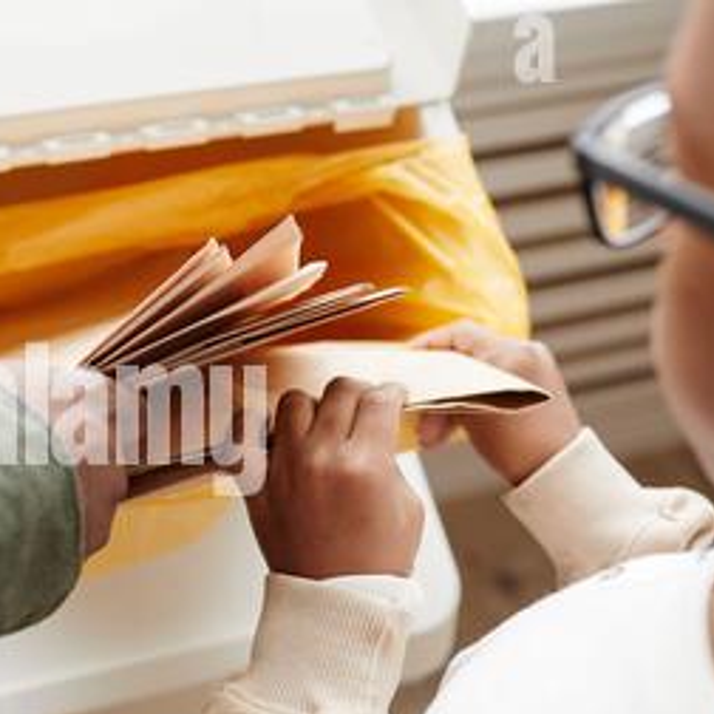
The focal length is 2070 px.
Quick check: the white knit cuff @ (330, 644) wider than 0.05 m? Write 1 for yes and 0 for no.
1
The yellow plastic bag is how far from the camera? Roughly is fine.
~0.96 m
